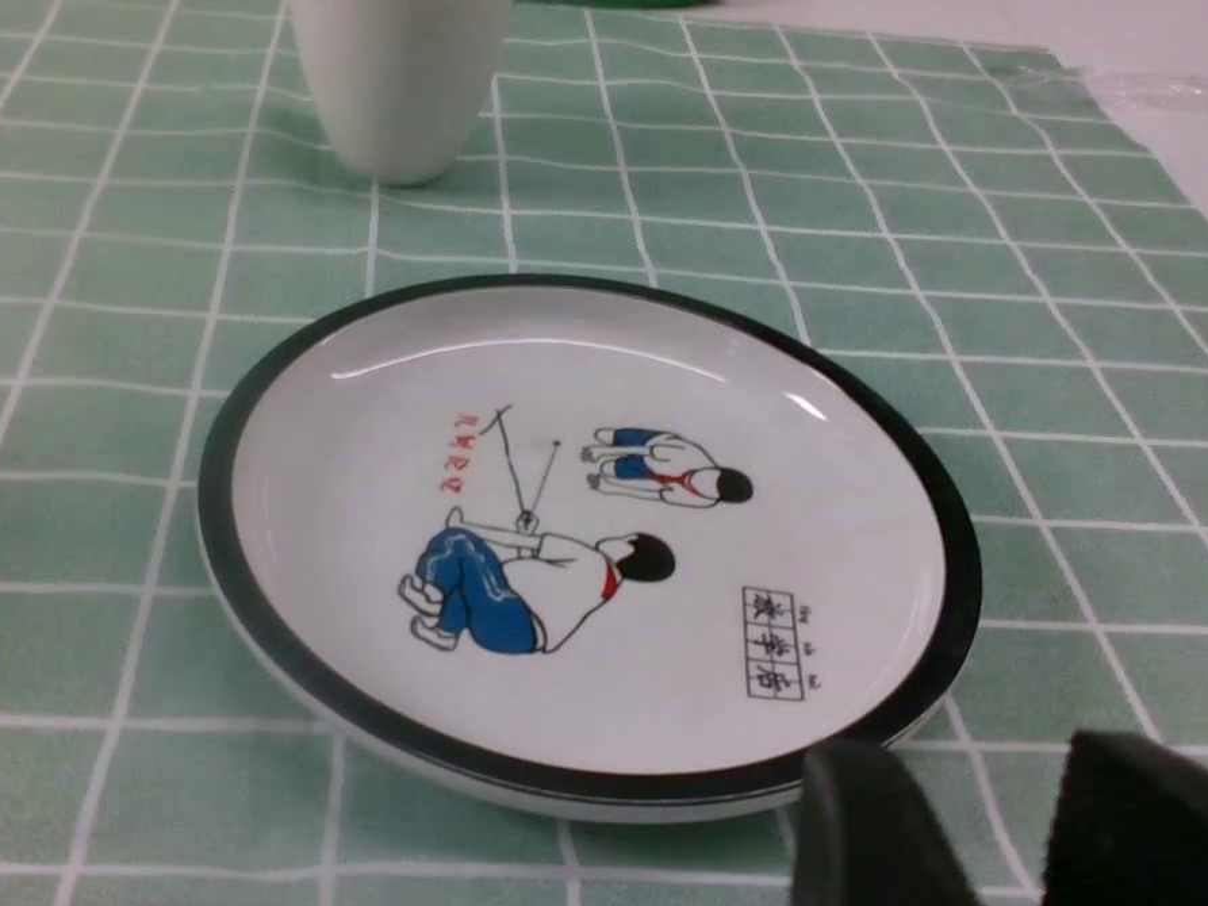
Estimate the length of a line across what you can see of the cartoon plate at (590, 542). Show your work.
Real size: about 18.5 cm
Edges: (198, 487), (978, 612)
Size in the image = sqrt((978 - 198)^2 + (612 - 487)^2) = 790 px
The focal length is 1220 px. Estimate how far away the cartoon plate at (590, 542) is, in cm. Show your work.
Distance = focal length * real size / size in the image = 1220 * 18.5 / 790 = 28.6 cm
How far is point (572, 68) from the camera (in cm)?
53.3
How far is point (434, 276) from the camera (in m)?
0.40
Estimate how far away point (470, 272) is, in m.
0.41
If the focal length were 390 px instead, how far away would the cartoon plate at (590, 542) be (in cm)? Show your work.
Distance = focal length * real size / size in the image = 390 * 18.5 / 790 = 9.1 cm
